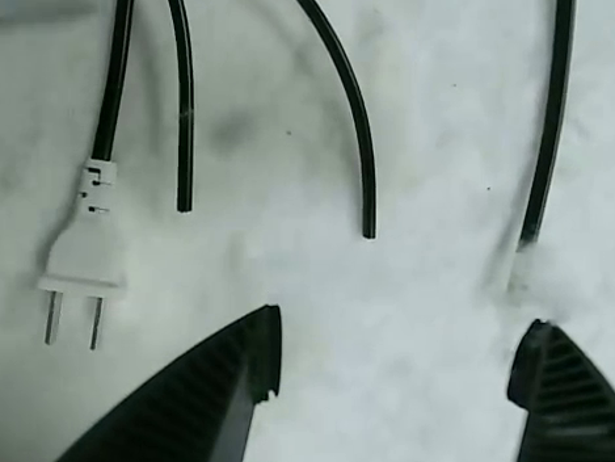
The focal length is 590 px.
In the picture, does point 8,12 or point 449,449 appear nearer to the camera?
point 8,12

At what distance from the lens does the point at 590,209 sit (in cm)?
18.5

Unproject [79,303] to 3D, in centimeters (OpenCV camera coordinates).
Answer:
(-6.8, 2.2, 17.7)

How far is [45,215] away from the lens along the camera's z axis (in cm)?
17.3

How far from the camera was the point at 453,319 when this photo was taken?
0.185 meters

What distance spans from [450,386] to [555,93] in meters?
0.094

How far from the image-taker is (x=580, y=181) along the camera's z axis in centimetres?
18.4

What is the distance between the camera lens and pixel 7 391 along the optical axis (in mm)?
177

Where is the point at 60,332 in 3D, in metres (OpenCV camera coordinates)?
(-0.074, 0.030, 0.177)

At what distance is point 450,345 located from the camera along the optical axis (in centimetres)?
18.6

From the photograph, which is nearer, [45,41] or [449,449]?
[45,41]

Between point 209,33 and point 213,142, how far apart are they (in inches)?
1.21

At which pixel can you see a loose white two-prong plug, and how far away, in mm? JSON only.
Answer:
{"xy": [79, 264], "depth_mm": 175}

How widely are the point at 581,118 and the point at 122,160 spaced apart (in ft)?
0.451

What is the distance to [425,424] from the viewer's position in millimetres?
188

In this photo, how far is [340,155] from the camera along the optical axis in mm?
178

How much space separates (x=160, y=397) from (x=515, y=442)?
133 millimetres
